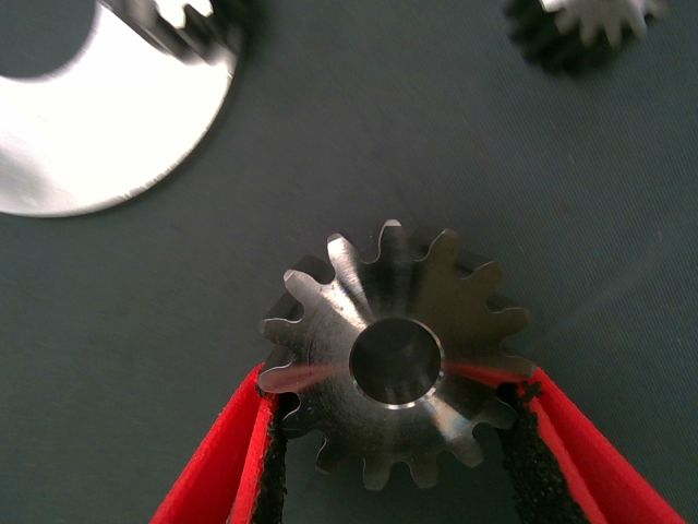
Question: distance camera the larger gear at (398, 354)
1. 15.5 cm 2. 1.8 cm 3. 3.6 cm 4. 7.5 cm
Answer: 4.

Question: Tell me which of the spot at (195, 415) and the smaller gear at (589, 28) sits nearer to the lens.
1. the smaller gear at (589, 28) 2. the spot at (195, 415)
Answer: 1.

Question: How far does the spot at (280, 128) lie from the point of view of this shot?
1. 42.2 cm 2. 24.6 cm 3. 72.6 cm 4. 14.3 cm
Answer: 4.

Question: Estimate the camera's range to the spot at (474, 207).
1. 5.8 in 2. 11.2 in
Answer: 1.

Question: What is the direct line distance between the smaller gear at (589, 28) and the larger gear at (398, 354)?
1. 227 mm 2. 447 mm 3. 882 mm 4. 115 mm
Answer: 4.

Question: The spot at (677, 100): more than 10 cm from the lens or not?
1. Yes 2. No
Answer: 1.

